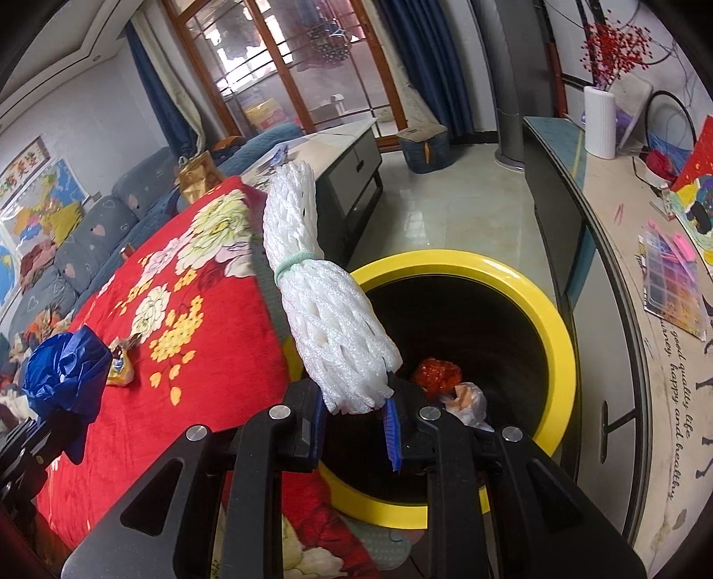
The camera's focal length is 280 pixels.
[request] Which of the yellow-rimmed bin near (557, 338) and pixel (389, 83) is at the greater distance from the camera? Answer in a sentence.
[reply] Out of the yellow-rimmed bin near (557, 338) and pixel (389, 83), the one further from the camera is pixel (389, 83).
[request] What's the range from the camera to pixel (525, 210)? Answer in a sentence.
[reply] From where the picture was taken, pixel (525, 210) is about 102.3 centimetres away.
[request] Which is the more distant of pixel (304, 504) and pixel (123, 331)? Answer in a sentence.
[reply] Comparing pixel (123, 331) and pixel (304, 504), the more distant object is pixel (123, 331).
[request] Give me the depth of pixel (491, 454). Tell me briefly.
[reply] The range from the camera to pixel (491, 454) is 6.2 centimetres.
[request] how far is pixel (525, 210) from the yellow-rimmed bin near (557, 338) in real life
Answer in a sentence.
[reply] The distance from the yellow-rimmed bin near (557, 338) to pixel (525, 210) is 111.6 centimetres.
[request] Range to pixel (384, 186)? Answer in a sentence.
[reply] From where the picture was taken, pixel (384, 186) is about 153.3 centimetres away.
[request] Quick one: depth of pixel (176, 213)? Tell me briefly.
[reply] The range from the camera to pixel (176, 213) is 176.0 centimetres.
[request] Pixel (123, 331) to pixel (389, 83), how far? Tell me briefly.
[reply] distance from pixel (123, 331) to pixel (389, 83) is roughly 211.0 centimetres
